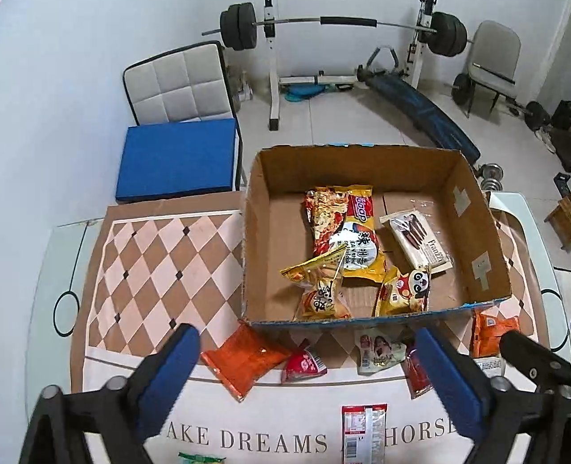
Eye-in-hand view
* **greater camera distance (the point at 252,22, the point at 369,359):** the point at 252,22
* **the point at 504,185 distance from lens:** 1.35 metres
* **deeper object, the point at 97,243 vs the point at 388,128:** the point at 388,128
* **point-to-point distance the point at 248,131–the point at 369,359:** 1.70 metres
* **depth reading for the point at 248,131:** 1.75 metres
